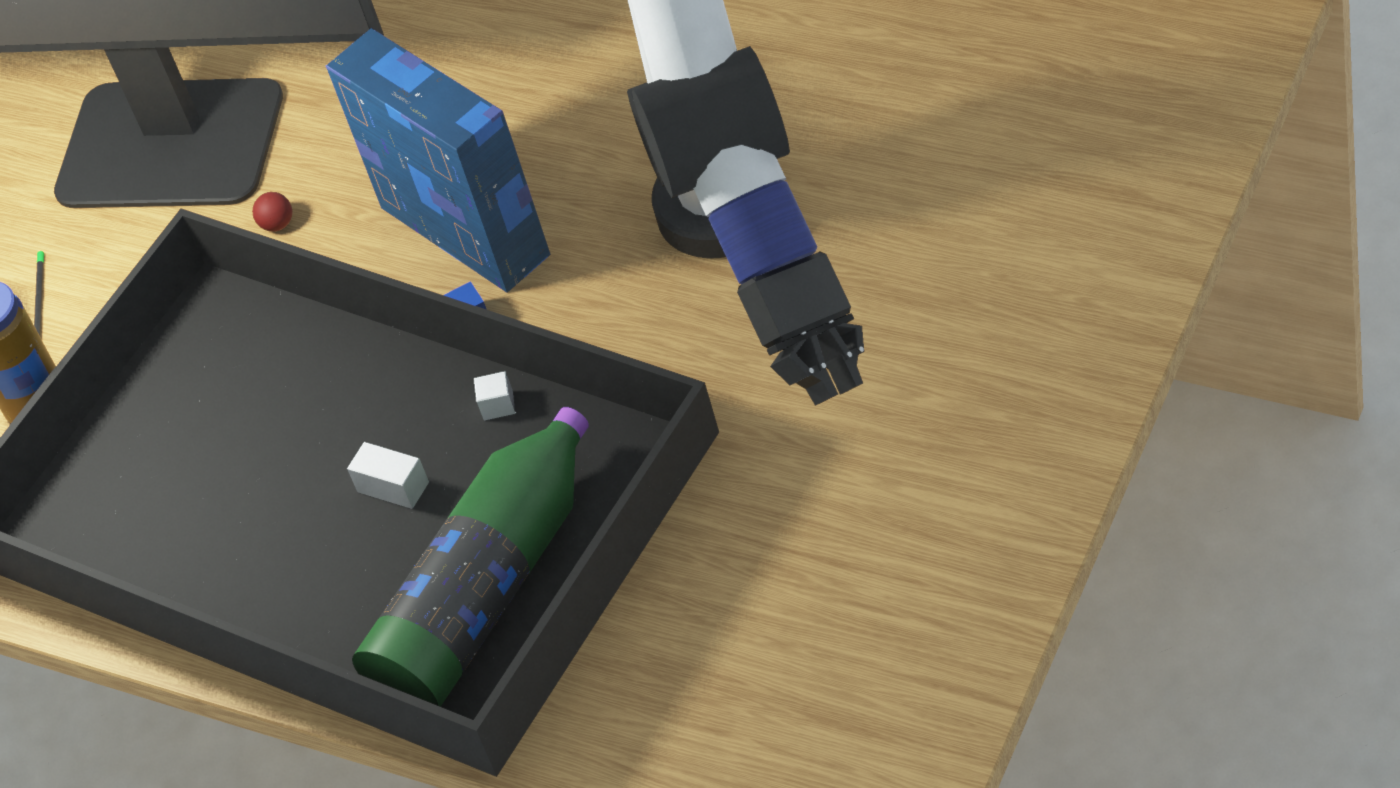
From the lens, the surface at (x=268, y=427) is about 3.07 meters away.
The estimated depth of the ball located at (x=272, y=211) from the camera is 3.20 meters.
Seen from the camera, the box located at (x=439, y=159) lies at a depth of 3.01 meters.
